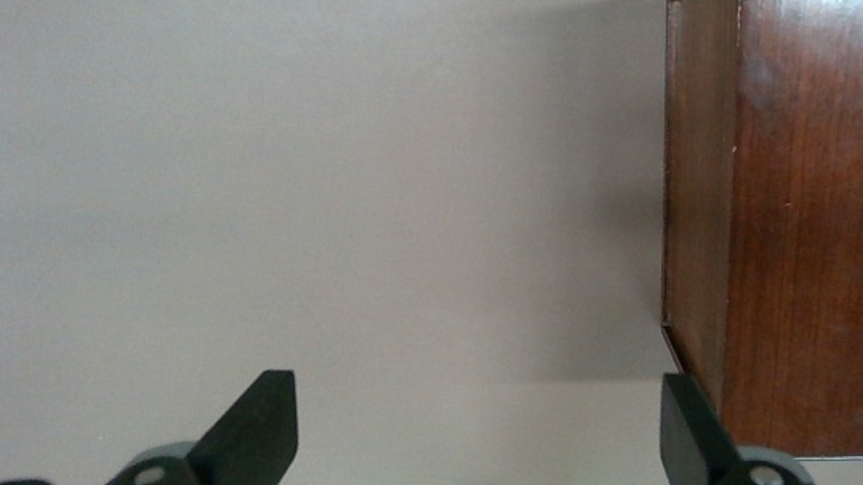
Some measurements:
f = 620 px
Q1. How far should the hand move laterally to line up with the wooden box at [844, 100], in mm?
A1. 216 millimeters to the right

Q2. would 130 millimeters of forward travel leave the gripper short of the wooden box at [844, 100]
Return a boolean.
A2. true

